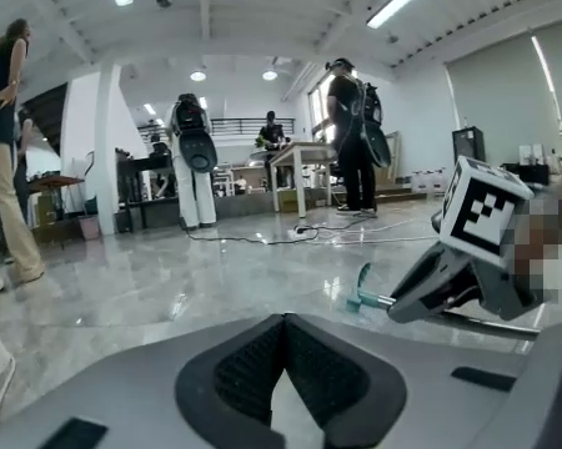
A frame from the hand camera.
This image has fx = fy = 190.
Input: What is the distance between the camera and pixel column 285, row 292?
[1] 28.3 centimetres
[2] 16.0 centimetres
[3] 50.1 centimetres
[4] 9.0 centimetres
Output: 3
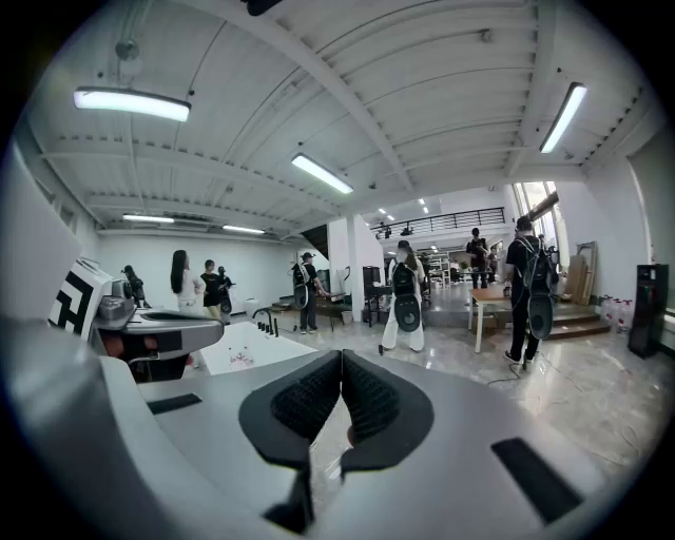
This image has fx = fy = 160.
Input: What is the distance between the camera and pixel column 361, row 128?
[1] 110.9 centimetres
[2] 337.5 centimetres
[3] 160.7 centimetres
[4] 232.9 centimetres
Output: 3
